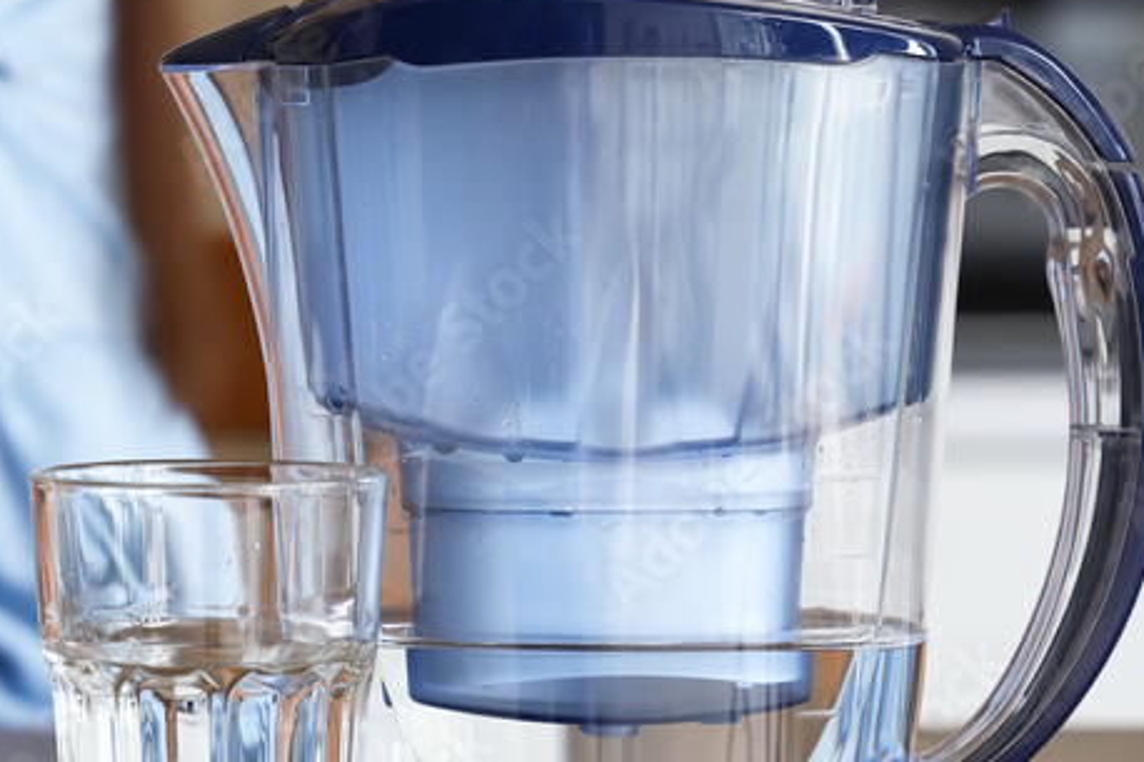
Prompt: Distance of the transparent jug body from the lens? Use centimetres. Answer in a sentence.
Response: It's about 80cm away.

